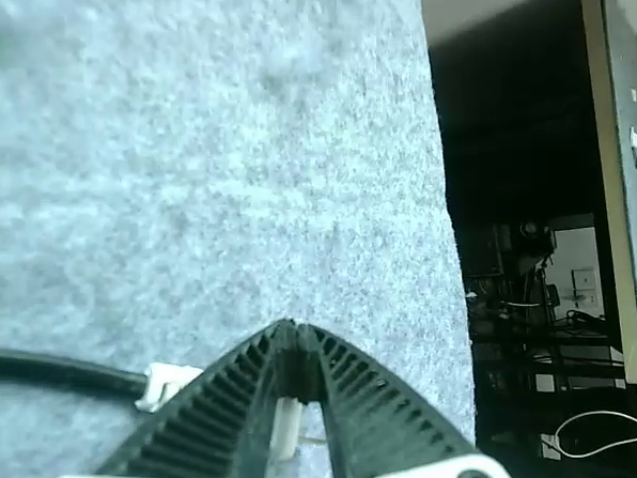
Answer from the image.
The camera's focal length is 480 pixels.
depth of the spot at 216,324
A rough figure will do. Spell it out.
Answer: sixteen centimetres
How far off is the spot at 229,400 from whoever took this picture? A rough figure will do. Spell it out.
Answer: ten centimetres
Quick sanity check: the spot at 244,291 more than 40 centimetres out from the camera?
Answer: no
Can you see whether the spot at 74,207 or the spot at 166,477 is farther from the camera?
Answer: the spot at 74,207
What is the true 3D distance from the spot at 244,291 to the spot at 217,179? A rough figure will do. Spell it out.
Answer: four centimetres
